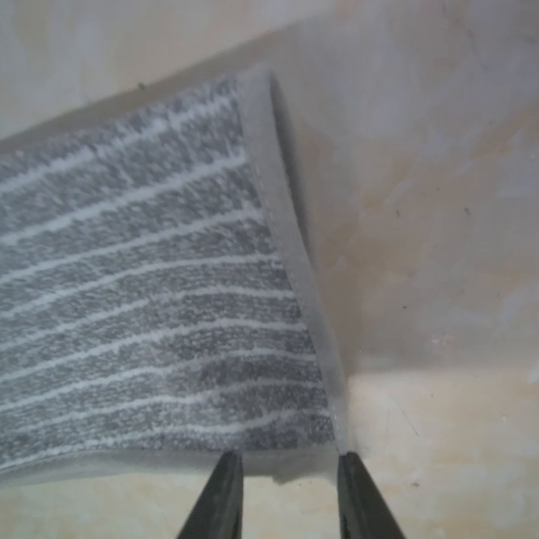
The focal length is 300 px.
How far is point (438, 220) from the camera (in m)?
0.10
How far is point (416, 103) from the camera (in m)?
0.09
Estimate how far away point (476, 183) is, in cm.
9.3
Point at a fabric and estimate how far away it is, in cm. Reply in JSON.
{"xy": [87, 309], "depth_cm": 10.1}
